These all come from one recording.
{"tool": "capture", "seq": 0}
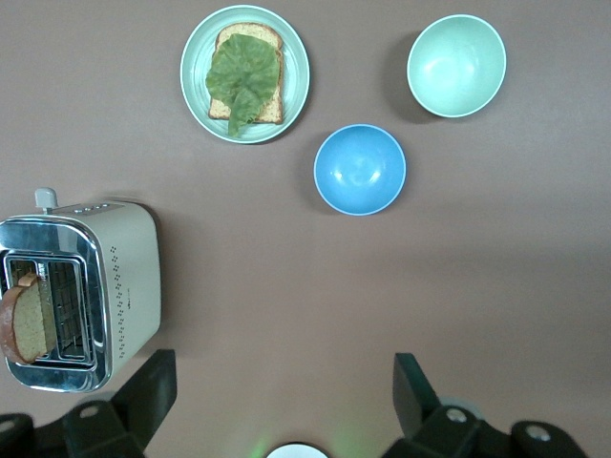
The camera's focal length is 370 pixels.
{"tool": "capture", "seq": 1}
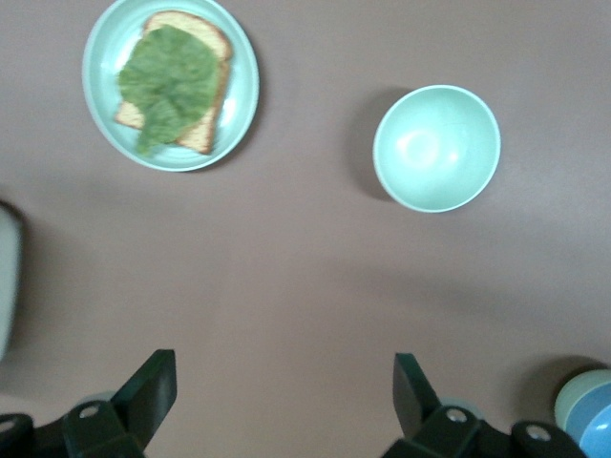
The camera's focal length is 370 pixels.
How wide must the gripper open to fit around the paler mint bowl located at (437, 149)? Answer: ~0.14 m
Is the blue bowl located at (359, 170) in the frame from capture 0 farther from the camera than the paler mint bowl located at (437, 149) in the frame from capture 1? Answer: yes
